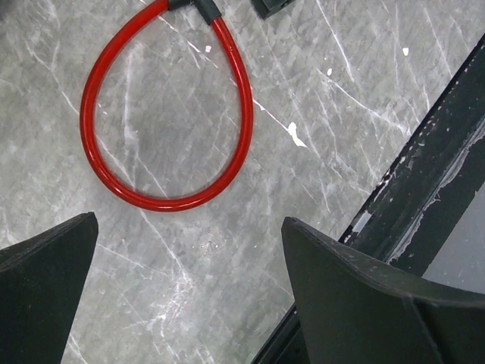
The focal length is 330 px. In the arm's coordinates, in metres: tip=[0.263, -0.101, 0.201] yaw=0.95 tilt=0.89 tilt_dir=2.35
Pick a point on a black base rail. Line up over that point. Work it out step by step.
Black base rail: at (427, 167)
Going straight down, the gripper lands at: (158, 197)
Gap right in the picture ≈ 0.332 m
Gap up in the picture ≈ 0.037 m
Picture right, in the arm's axes = (cos(yaw), sin(yaw)) = (cos(0.95), sin(0.95)) = (0.582, 0.813)
Picture up, in the arm's axes = (-sin(yaw), cos(yaw)) = (-0.813, 0.582)
Move = gap right × picture right + gap up × picture up = 0.332 × (0.582, 0.813) + 0.037 × (-0.813, 0.582) = (0.163, 0.291) m
New position = tip + move = (0.263, -0.101) + (0.163, 0.291) = (0.426, 0.190) m
Distance to move = √(0.163² + 0.291²) = 0.334 m
Lined up already (within 0.02 m)? 0.334 ≥ 0.02, so no
